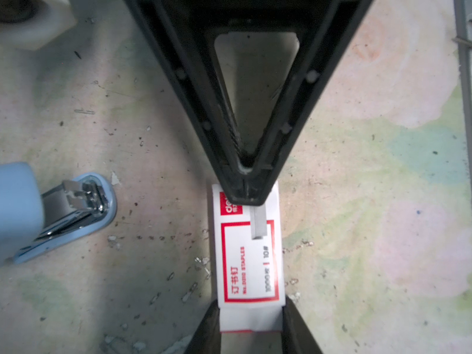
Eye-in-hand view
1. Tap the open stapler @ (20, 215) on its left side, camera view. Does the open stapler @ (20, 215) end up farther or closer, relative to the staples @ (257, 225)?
closer
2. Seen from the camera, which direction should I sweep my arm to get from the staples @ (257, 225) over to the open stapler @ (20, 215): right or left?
left
